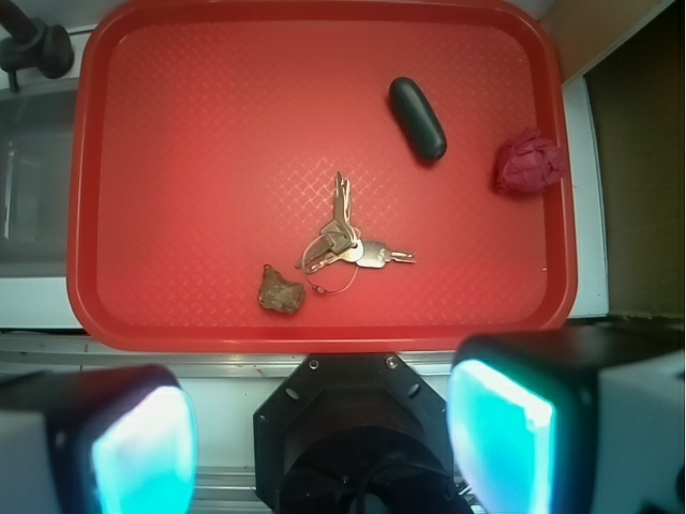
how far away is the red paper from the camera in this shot About 10.3 in
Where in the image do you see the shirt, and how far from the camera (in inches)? This photo doesn't show any shirt.
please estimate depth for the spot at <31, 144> About 11.5 in
